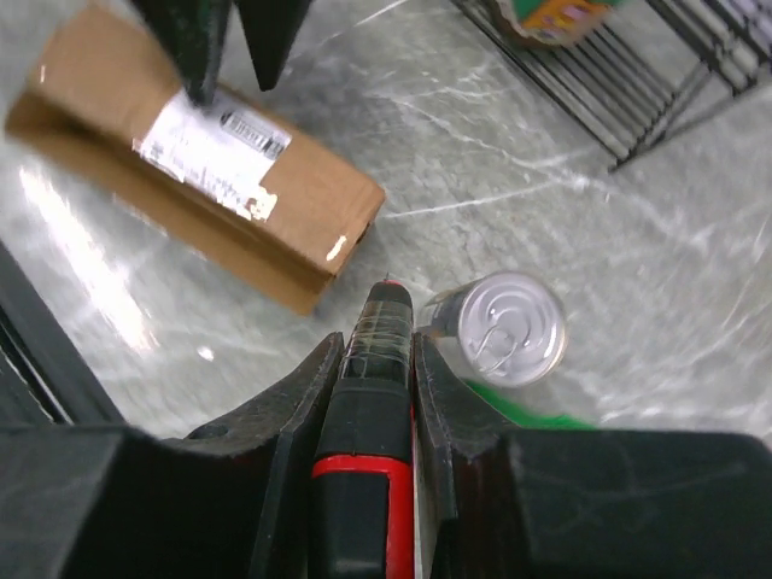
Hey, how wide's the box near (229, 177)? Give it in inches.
Approx. 3.9 in
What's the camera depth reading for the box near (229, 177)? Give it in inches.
Approx. 12.0 in
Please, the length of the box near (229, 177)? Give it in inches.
Approx. 9.0 in
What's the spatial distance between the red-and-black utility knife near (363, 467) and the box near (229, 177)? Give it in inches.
Approx. 10.4 in
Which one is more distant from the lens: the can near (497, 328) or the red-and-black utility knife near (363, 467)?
The can
